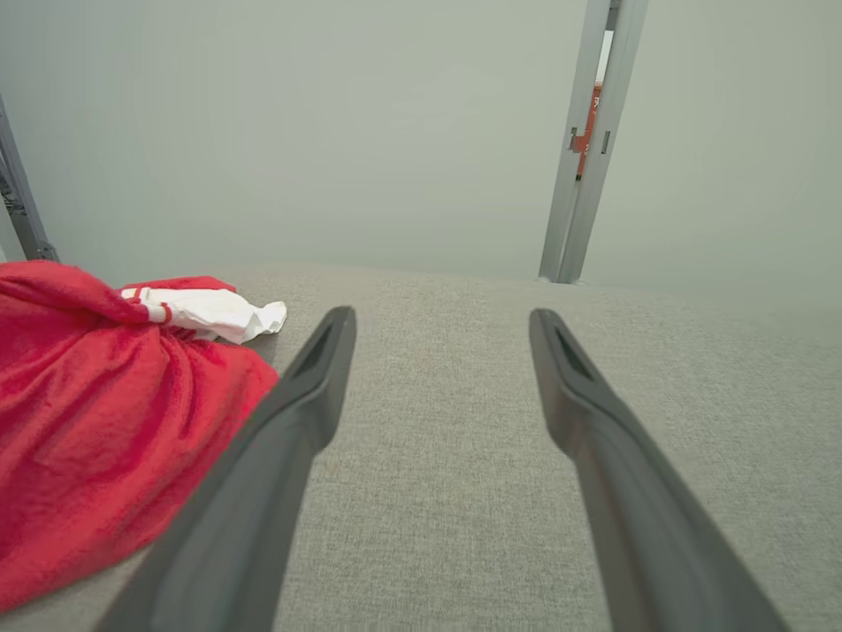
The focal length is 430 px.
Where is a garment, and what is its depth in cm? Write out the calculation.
Pixel: (53, 416)
Opposite edges: (67, 266), (67, 583)
Apparent span = 583 − 266 = 317 px
Actual span ≈ 14.7 cm
Distance from the camera = focal length × actual span / apparent span = 430 × 14.7 / 317 = 19.9 cm
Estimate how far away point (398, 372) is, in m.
0.318
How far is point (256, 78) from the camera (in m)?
0.664
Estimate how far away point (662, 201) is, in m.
0.711
